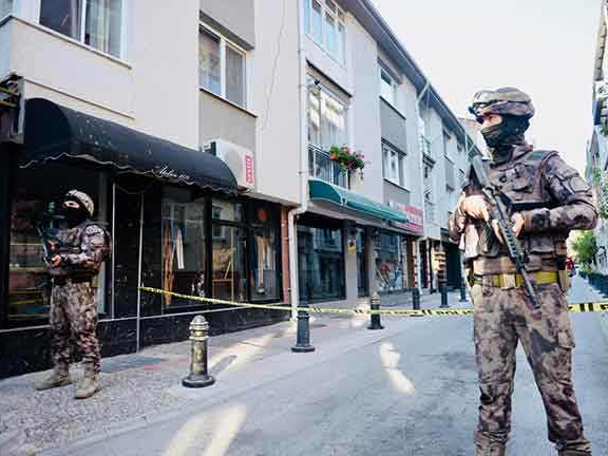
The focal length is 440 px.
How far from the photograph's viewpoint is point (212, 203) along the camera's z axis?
30.3 feet

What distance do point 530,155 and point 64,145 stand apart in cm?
487

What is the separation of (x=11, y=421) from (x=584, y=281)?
52175 millimetres

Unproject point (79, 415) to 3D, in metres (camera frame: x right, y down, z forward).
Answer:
(-2.08, 1.74, 4.14)

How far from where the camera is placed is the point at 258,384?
5.23 metres

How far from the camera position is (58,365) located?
500 centimetres

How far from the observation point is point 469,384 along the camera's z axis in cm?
487

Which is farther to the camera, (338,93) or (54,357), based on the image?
(338,93)

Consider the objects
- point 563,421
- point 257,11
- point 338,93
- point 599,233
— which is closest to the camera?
point 563,421

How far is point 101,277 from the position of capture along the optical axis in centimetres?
691

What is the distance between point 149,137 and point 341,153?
24.3 feet

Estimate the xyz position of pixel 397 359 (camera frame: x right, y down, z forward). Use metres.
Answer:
(1.39, 1.95, 6.46)

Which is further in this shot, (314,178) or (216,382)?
(314,178)

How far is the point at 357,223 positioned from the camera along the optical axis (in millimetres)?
15055

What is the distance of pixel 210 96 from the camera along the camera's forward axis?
893 cm

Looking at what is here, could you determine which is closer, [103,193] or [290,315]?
[103,193]

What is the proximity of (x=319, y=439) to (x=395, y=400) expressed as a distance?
4.04ft

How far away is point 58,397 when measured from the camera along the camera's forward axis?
4684 millimetres

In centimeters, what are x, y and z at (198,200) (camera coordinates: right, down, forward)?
(-213, -57, 901)

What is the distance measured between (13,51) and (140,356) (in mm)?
4519

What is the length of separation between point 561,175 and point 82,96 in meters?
6.24

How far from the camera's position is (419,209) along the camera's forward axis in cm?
1958

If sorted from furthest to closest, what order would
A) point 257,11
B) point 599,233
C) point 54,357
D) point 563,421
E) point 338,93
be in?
point 599,233, point 338,93, point 257,11, point 54,357, point 563,421
